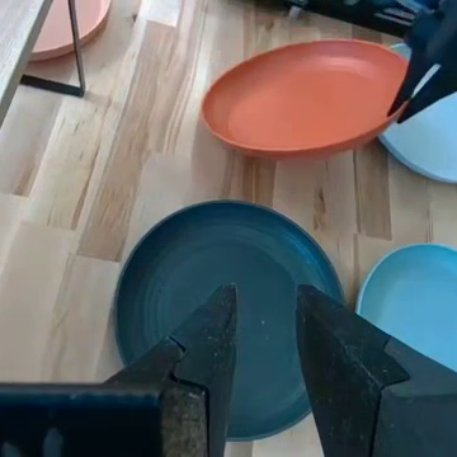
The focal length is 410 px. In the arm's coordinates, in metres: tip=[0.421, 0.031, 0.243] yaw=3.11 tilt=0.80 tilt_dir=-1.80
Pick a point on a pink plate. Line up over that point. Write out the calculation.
Pink plate: at (55, 42)
Where the gripper would land: (186, 384)
Error right in the image ≈ -0.157 m
Error up in the image ≈ 0.333 m
Image right, in the arm's axes = (cos(yaw), sin(yaw)) = (cos(3.11), sin(3.11)) = (-1.000, 0.032)
Image up, in the arm's axes = (-sin(yaw), cos(yaw)) = (-0.032, -1.000)
Move = error right × image right + error up × image up = -0.157 × (-1.000, 0.032) + 0.333 × (-0.032, -1.000) = (0.146, -0.338) m
New position = tip + move = (0.421, 0.031) + (0.146, -0.338) = (0.567, -0.307) m
Length of the move = √(0.146² + (-0.338)²) = 0.368 m
Lined up before the move (within 0.02 m)? 0.368 ≥ 0.02, so no
